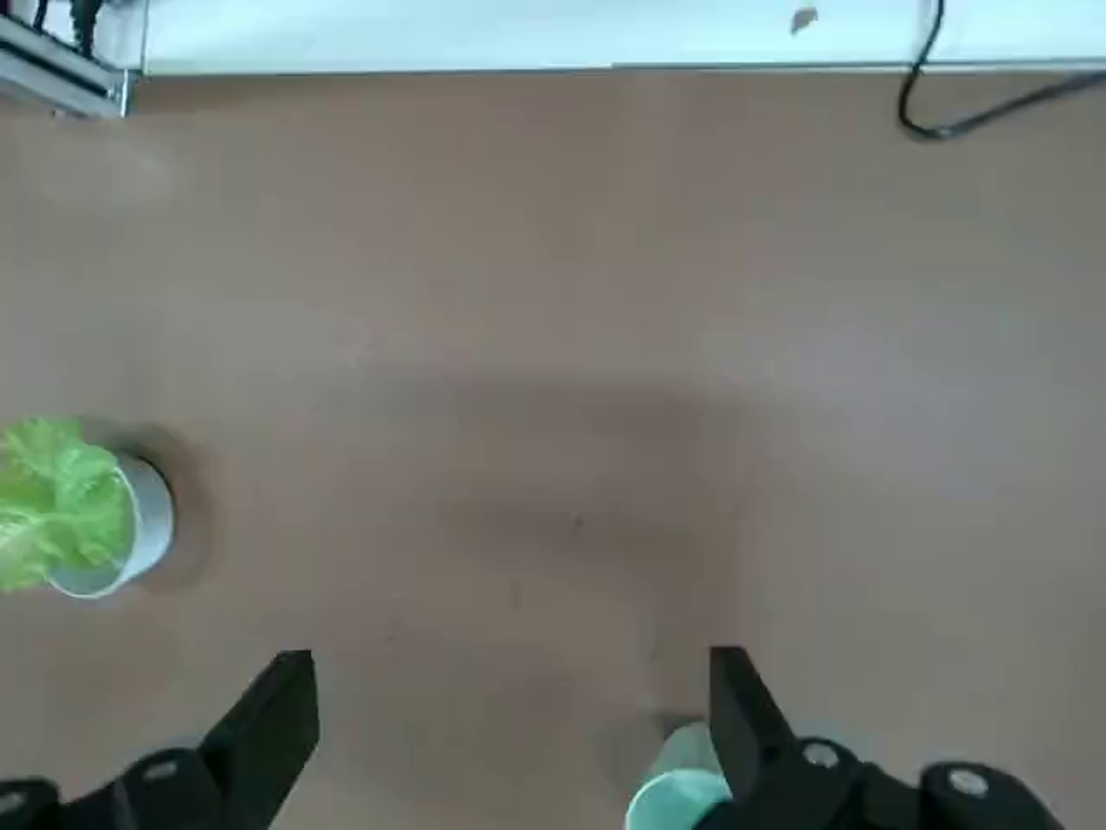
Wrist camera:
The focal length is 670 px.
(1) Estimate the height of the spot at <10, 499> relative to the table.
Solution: 7.1 cm.
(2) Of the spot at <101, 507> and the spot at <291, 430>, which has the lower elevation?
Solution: The spot at <291, 430>.
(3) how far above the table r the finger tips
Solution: 29.7 cm.
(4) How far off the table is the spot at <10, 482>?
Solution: 6.7 cm.
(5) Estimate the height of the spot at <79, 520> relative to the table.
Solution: 4.6 cm.
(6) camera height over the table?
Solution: 44.3 cm.
